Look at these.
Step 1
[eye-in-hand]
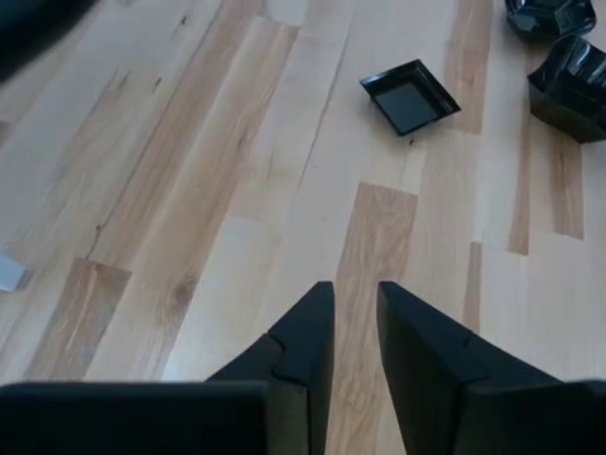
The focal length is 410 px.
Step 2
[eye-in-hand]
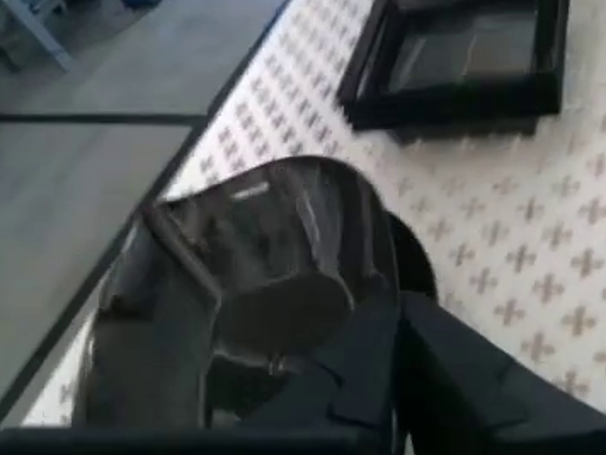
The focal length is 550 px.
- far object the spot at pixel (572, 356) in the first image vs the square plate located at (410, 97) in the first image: The square plate located at (410, 97) in the first image.
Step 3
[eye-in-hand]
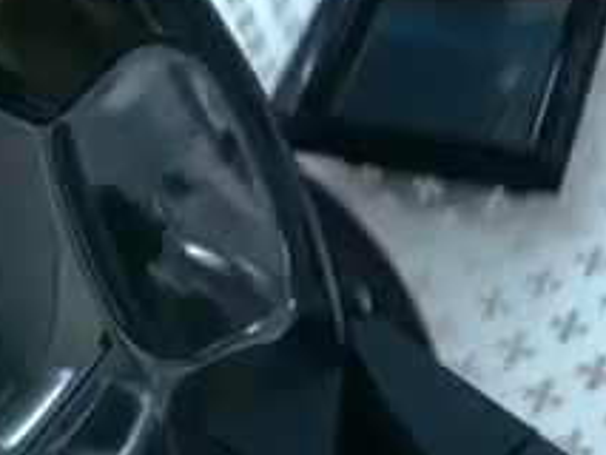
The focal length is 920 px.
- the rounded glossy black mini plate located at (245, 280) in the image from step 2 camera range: 13.4cm.
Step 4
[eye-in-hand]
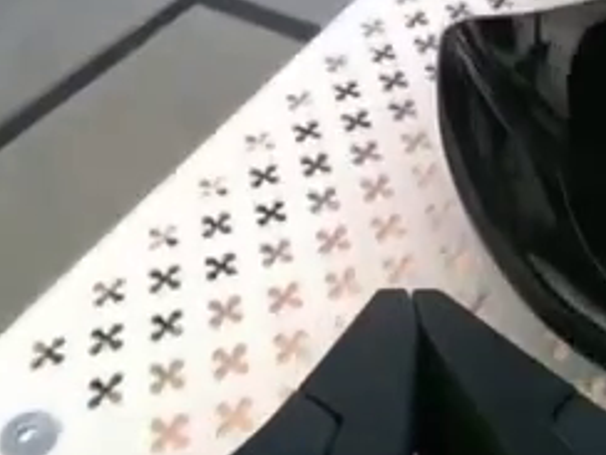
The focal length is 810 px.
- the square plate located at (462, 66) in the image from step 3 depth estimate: 20.4cm.
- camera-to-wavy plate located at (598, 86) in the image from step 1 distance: 33.3cm.
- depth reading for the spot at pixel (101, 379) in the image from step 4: 14.6cm.
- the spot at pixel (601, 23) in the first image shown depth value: 41.1cm.
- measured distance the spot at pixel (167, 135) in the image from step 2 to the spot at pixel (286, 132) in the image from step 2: 209.1cm.
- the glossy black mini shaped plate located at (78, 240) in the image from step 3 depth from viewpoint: 12.7cm.
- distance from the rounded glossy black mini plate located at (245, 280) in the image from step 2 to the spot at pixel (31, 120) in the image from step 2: 310.3cm.
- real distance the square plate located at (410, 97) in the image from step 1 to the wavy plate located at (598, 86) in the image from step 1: 15.8cm.
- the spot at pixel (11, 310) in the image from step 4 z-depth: 147.5cm.
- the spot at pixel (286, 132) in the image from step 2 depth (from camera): 21.7cm.
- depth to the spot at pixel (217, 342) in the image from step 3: 12.0cm.
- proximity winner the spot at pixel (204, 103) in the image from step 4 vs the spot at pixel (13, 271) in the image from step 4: The spot at pixel (13, 271) in the image from step 4.
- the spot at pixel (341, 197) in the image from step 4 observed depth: 16.6cm.
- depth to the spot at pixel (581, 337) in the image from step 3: 18.5cm.
